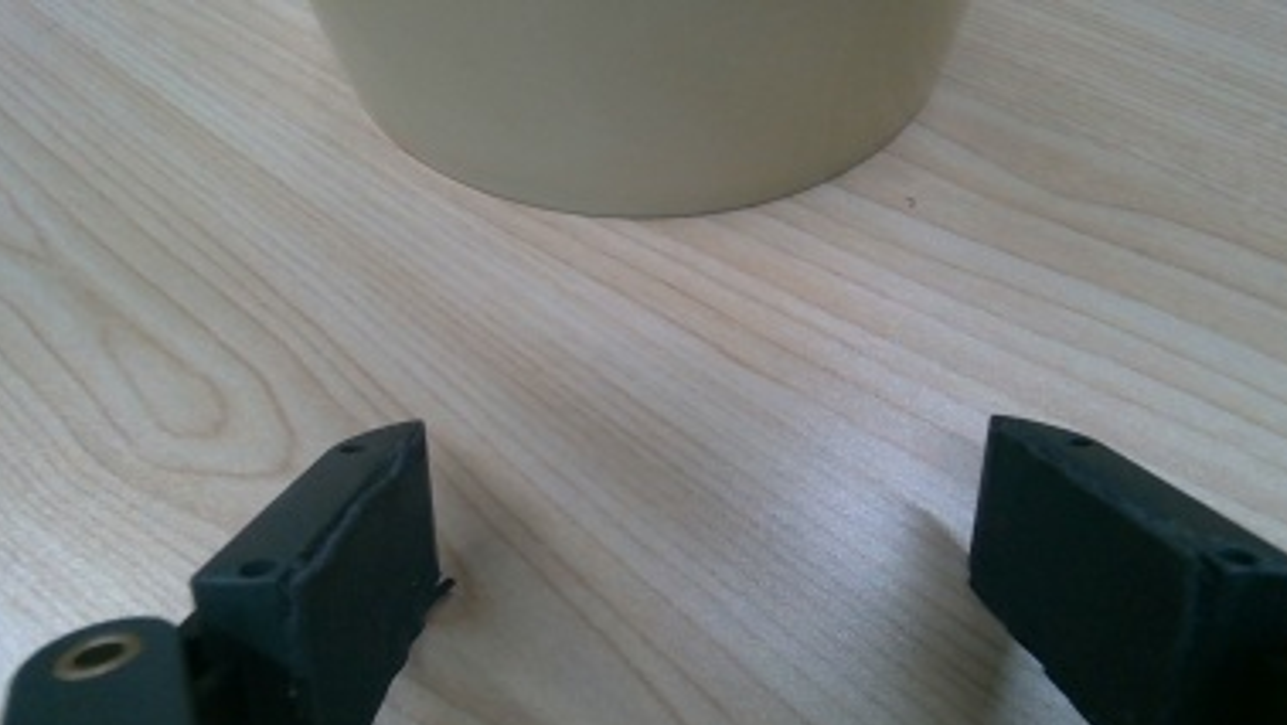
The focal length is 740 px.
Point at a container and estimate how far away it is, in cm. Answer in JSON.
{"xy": [638, 86], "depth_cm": 11.1}
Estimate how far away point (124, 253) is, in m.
0.131
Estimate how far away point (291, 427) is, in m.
0.115
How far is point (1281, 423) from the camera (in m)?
0.116
